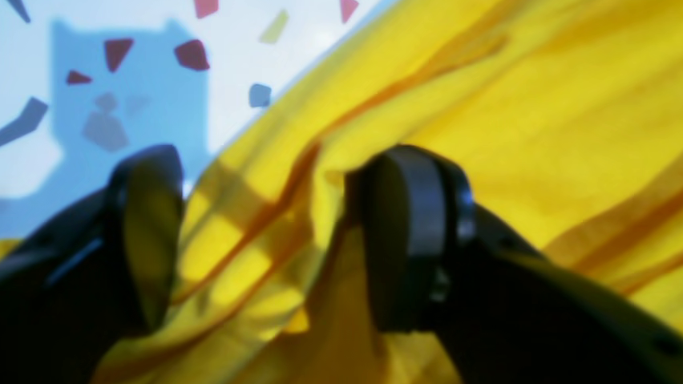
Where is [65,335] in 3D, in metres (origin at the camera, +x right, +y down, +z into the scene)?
(-0.049, 0.025, 0.071)

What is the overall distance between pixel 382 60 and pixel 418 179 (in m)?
0.040

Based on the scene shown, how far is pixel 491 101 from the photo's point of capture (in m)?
0.114

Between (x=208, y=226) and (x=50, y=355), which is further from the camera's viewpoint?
(x=208, y=226)

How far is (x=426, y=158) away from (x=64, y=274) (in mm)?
71

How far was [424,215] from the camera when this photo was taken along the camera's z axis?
0.273 ft

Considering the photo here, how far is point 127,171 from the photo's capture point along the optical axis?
0.083 metres

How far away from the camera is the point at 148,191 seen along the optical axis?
0.297 feet

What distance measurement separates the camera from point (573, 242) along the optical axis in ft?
0.378

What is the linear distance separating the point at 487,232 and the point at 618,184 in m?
0.050

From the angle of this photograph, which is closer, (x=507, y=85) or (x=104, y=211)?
(x=104, y=211)

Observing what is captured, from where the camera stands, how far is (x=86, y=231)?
3.06 inches

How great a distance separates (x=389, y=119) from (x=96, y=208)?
0.068m

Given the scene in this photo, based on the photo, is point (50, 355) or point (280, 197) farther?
point (280, 197)

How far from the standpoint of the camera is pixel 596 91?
0.116 m

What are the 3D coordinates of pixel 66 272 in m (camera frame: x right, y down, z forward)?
(-0.048, 0.014, 0.070)

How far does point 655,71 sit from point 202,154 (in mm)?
117

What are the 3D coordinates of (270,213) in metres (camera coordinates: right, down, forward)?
(-0.018, 0.005, 0.108)

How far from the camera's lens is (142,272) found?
0.087 m

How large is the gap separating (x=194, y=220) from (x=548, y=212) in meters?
0.088

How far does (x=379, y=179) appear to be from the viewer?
0.321 ft
